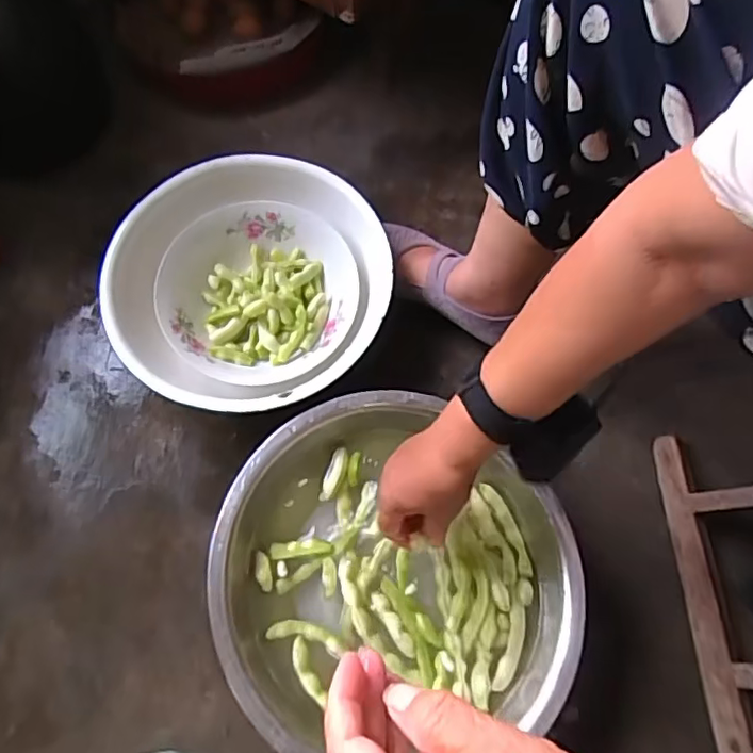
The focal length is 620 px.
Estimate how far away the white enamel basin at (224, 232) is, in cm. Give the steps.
Edge pixels: (98, 283), (393, 283)
Physical span ≈ 32.4 cm
Apparent span = 393 - 98 = 295 px
Depth = focal length · physical span / apparent span = 620 · 32.4 / 295 = 68.1 cm
